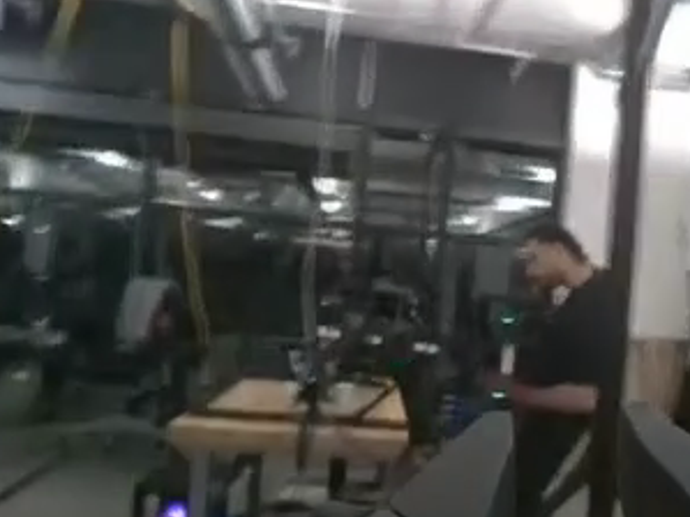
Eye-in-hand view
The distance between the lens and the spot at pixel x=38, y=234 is 17.1 feet.
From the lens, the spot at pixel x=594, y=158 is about 15.5 feet away.
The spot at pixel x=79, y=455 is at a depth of 16.2 feet.
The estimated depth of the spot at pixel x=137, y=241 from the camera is 17.0 feet.
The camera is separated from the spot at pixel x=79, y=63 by 17.5 feet.
